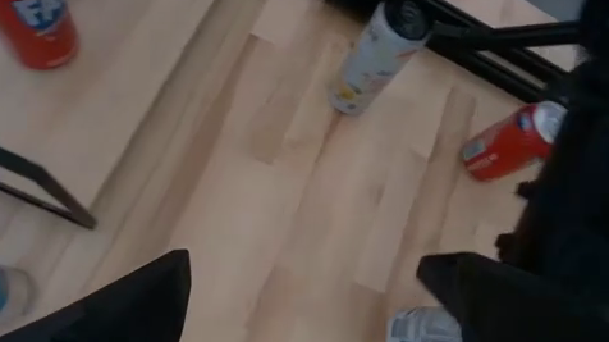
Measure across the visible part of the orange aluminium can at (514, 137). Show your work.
Actual size ≈ 5.6 cm
Opposite edges: (504, 120), (529, 161)
Size in the image = √((529 - 504)² + (161 - 120)²) = 48 px
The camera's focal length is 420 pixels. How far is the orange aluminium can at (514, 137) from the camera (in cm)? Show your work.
Distance = focal length · actual size / size in the image = 420 · 5.6 / 48 = 49.0 cm
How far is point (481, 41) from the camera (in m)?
0.55
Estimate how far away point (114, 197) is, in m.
0.43
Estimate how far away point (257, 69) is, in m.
0.51
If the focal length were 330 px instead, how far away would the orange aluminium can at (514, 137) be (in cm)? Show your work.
Distance = focal length · actual size / size in the image = 330 · 5.6 / 48 = 38.5 cm
